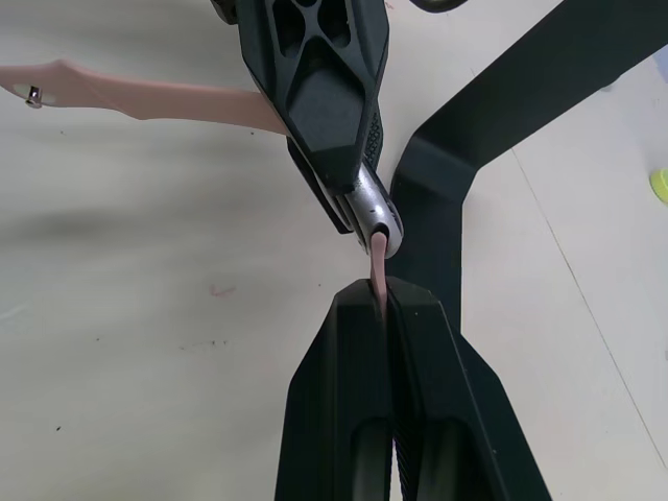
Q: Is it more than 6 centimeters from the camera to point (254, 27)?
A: yes
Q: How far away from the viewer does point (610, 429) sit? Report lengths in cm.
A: About 25.5 centimeters from the camera.
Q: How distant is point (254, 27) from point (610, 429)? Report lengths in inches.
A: I get 11.8 inches.
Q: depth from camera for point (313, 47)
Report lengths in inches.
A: It's roughly 3.3 inches from the lens.
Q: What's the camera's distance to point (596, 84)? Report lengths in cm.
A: Roughly 18.5 centimeters.
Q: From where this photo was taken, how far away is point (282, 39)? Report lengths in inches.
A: 3.4 inches or so.
